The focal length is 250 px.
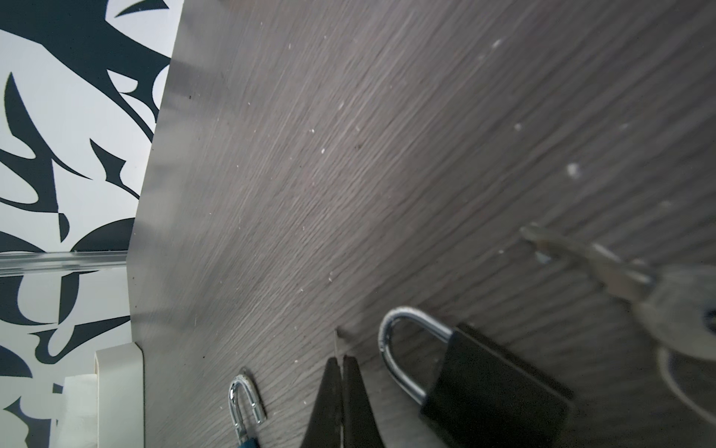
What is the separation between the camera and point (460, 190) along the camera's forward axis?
0.267 ft

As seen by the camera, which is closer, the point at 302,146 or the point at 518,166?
the point at 518,166

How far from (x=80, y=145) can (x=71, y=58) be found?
5.87 inches

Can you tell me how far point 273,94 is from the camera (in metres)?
0.162

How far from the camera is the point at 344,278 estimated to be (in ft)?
0.383

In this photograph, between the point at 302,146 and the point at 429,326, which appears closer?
the point at 429,326

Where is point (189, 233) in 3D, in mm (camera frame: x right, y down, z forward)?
(-170, 7, 281)

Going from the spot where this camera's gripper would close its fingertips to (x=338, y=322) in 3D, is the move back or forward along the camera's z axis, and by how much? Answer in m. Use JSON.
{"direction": "forward", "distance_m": 0.024}

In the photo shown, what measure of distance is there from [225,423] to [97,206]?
0.587 m

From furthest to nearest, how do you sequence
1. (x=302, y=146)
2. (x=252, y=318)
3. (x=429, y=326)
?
1. (x=252, y=318)
2. (x=302, y=146)
3. (x=429, y=326)

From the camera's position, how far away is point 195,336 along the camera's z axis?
0.261 m

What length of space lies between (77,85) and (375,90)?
20.20 inches

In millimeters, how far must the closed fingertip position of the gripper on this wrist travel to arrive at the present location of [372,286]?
32

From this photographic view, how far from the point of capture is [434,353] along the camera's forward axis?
0.085m

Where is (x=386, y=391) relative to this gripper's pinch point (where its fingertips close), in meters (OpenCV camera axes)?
(0.019, 0.010, 0.005)

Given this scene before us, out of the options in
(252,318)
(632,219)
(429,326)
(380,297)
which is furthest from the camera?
(252,318)

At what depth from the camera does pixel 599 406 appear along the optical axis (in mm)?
58

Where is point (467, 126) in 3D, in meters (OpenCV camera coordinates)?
(0.040, -0.030, 0.081)

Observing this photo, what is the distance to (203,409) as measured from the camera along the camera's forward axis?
24.2 centimetres

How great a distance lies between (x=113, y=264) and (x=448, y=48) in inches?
34.42

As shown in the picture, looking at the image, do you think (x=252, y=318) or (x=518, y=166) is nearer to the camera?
(x=518, y=166)

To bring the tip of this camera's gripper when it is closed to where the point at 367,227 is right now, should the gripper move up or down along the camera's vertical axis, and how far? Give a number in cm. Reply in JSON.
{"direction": "up", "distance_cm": 5.0}

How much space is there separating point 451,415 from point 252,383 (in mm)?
146

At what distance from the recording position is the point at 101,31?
342 mm

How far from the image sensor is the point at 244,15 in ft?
0.635

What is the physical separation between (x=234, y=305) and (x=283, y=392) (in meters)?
0.078

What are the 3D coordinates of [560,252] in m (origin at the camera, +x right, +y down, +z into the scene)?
(0.056, 0.006, 0.064)
